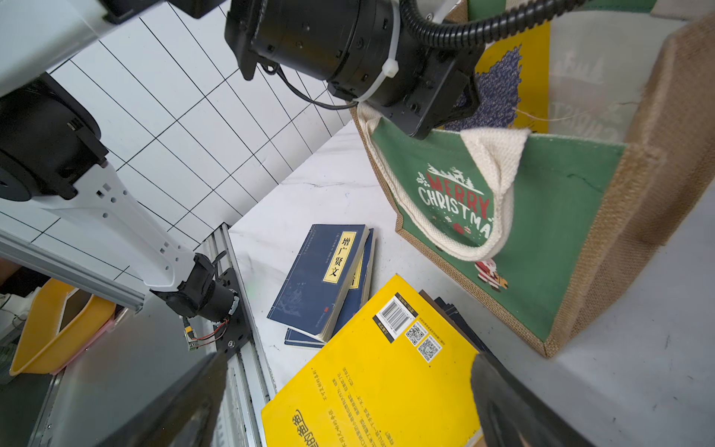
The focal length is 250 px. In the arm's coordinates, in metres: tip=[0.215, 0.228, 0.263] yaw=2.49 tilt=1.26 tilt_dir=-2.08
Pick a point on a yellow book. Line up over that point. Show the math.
Yellow book: pixel (387, 379)
Going straight down, the gripper lands at: (426, 426)
Gap right in the image ≈ -0.030 m
Gap up in the image ≈ 0.034 m
Image right, in the arm's axes = (cos(yaw), sin(yaw)) = (cos(2.49), sin(2.49)) = (-0.795, 0.606)
Image up, in the arm's axes = (-sin(yaw), cos(yaw)) = (-0.606, -0.795)
Move = gap right · image right + gap up · image up = -0.030 · (-0.795, 0.606) + 0.034 · (-0.606, -0.795) = (0.003, -0.045) m
New position = tip + move = (0.215, 0.228) + (0.003, -0.045) = (0.218, 0.183) m
Length of the move = √(0.003² + (-0.045)²) = 0.045 m
Already lined up (within 0.02 m)? 0.045 ≥ 0.02, so no
